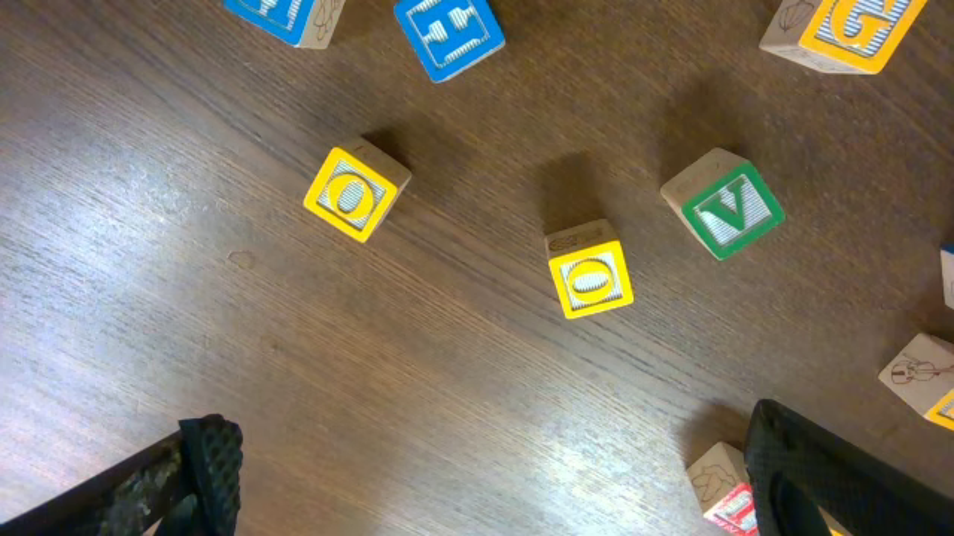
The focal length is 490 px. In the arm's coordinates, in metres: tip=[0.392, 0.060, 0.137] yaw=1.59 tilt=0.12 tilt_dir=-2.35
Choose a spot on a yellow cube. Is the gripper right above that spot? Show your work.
Yellow cube: at (362, 179)
Going straight down, the gripper lands at: (500, 229)
Gap right in the image: about -0.054 m
Gap up in the image: about 0.029 m
Image right, in the arm's axes = (cos(yaw), sin(yaw)) = (cos(1.59), sin(1.59)) = (-0.019, 1.000)
Image up, in the arm's axes = (-sin(yaw), cos(yaw)) = (-1.000, -0.019)
Move = gap right * image right + gap up * image up = -0.054 * (-0.019, 1.000) + 0.029 * (-1.000, -0.019) = (-0.028, -0.055) m
New position = tip + move = (0.392, 0.060) + (-0.028, -0.055) = (0.364, 0.005) m
Distance to move = sqrt((-0.028)^2 + (-0.055)^2) = 0.062 m
Lined up (within 0.02 m)? 0.062 >= 0.02, so no
